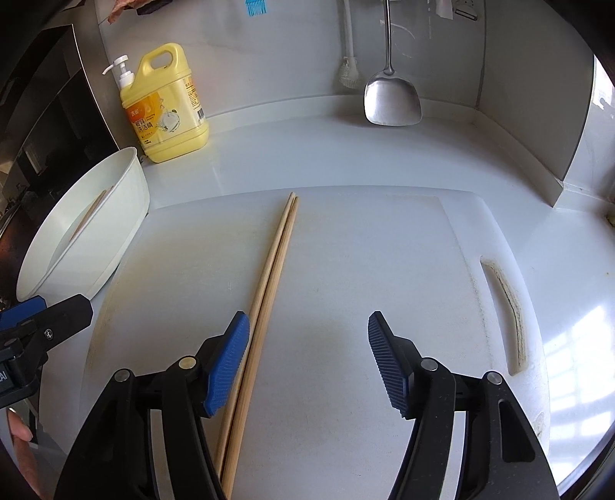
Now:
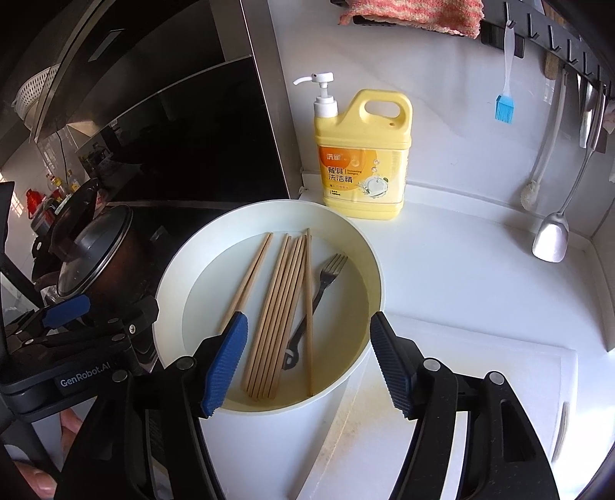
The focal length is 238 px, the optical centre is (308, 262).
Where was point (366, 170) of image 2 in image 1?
[156, 110]
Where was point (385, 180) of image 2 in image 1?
[174, 111]
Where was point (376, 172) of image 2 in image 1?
[164, 108]
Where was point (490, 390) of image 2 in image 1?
on the gripper
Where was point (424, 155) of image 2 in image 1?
[223, 84]
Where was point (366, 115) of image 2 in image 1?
[150, 71]
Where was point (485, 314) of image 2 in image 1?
[278, 177]
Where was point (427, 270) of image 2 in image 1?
[216, 166]
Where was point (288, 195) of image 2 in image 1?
hidden
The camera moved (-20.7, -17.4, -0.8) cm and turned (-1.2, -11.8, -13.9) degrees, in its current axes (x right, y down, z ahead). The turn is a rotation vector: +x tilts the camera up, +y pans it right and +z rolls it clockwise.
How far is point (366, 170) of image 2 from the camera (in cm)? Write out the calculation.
Match in image 1: (156, 110)
Lens distortion: too large to triangulate
Estimated depth ≈ 31.7 cm
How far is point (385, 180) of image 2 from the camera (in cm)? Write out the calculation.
Match in image 1: (174, 111)
Lens distortion: too large to triangulate
Estimated depth ≈ 32.3 cm
